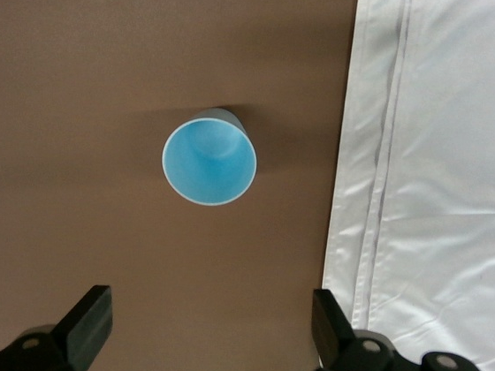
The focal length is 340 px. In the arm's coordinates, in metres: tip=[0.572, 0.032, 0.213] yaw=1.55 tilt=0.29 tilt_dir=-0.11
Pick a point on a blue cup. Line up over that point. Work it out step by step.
Blue cup: pixel (209, 154)
Where the gripper would land: (228, 169)
Offset right in the image ≈ -0.021 m
Offset up in the image ≈ 0.006 m
Image right, in the arm's axes = (cos(yaw), sin(yaw)) = (cos(1.55), sin(1.55)) = (0.021, 1.000)
Image up, in the arm's axes = (-sin(yaw), cos(yaw)) = (-1.000, 0.021)
Move = offset right × image right + offset up × image up = -0.021 × (0.021, 1.000) + 0.006 × (-1.000, 0.021) = (-0.006, -0.021) m
Goal = tip + move = (0.572, 0.032) + (-0.006, -0.021) = (0.566, 0.011) m
Distance to move = √((-0.006)² + (-0.021)²) = 0.022 m
Lined up before the move (within 0.02 m)? 0.022 ≥ 0.02, so no
